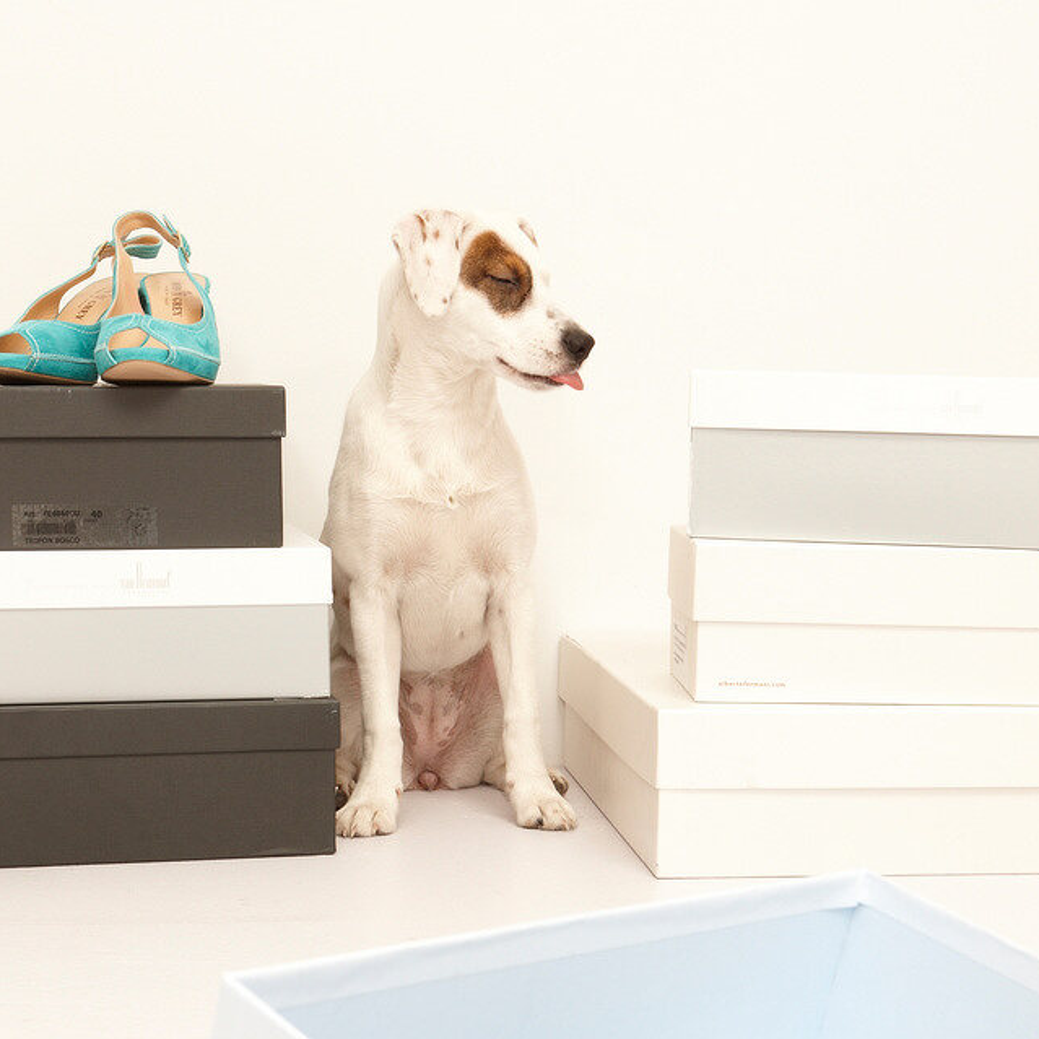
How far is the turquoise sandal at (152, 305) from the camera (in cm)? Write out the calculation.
Edges: (150, 212), (150, 382)
Real size ≈ 17.2 cm
Size in the image = 382 - 212 = 170 px
Focal length ≈ 1690 px
Depth = focal length × real size / size in the image = 1690 × 17.2 / 170 = 171.0 cm
